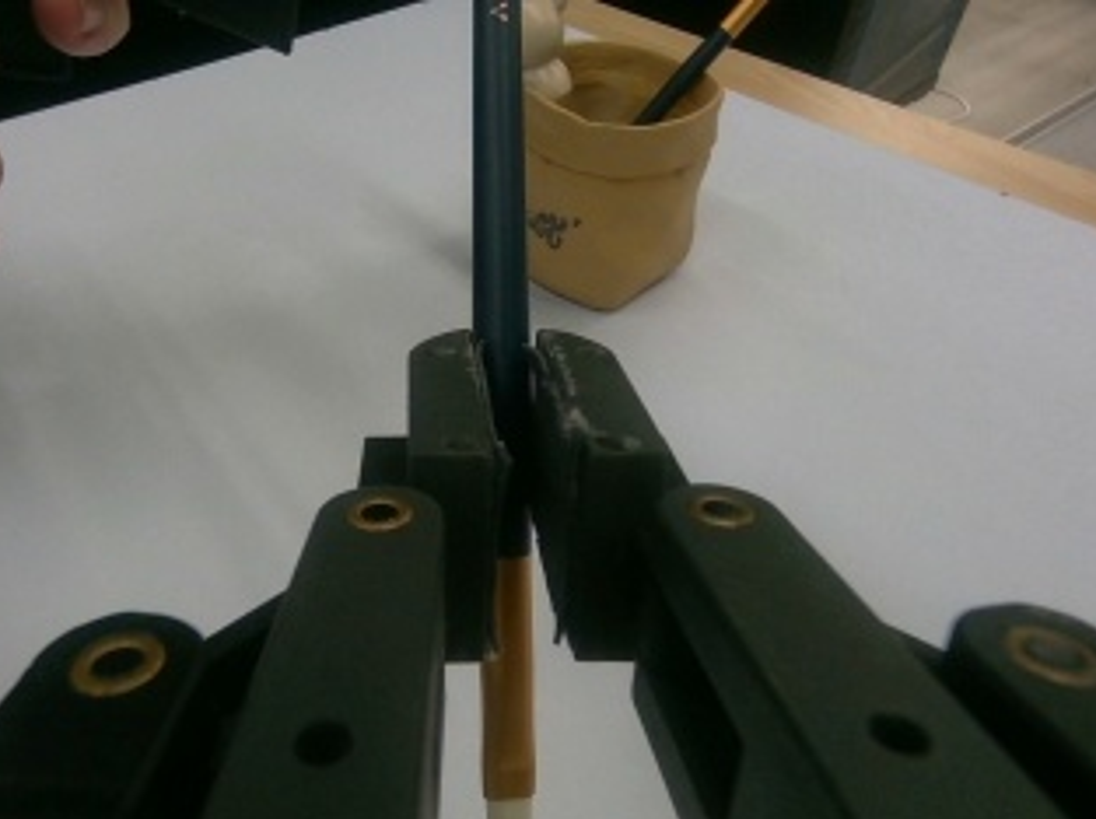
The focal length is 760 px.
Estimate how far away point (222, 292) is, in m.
0.320
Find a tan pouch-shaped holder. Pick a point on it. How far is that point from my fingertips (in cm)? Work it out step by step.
Where the fingertips would meet: pixel (511, 464), depth ≈ 11.2 cm
Tan pouch-shaped holder: pixel (614, 169), depth ≈ 25.8 cm
Ahead = object depth − fingertip depth = 25.8 − 11.2 = 14.6 cm
Right of the fingertips ≈ 4.6 cm
Down from the fingertips ≈ -9.1 cm
Straight-line distance = √(ahead² + right² + down²) = √(14.6² + 4.6² + (-9.1)²) = 17.8 cm
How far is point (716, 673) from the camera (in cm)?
6.0
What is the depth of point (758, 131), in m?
0.405
